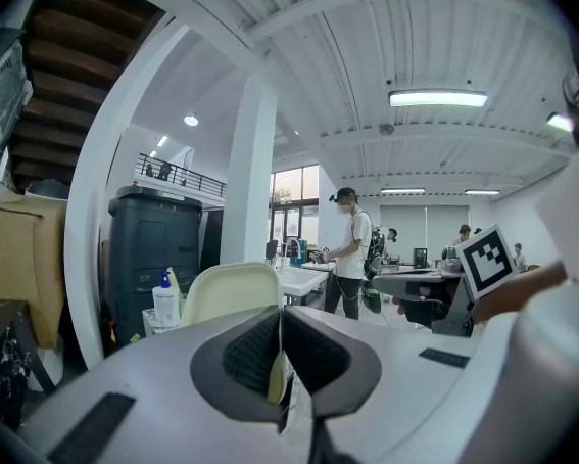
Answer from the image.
<question>Distance from camera to the point at (x=233, y=289): does it exceed 9 cm? Write 1 for yes and 0 for no.</question>
<answer>1</answer>
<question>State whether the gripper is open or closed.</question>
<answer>The gripper looks closed or nearly closed, with its two dark fingers close together.</answer>
<question>Next, the distance between the point at (x=250, y=120) and the point at (x=145, y=159). Measure in cm.</question>
<answer>574 cm.</answer>
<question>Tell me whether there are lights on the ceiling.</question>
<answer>Yes, there are several lights on the ceiling.</answer>
<question>What is the distance between the camera and the point at (x=250, y=120)? Measure in cm.</question>
<answer>97 cm.</answer>
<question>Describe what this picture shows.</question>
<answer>A wide-angle view of a bright white room shows a gripper in the foreground, a white pump bottle beside a pale rounded panel, a large dark bin, and a person in a cap and white T-shirt standing at a sink, with other people further back.</answer>
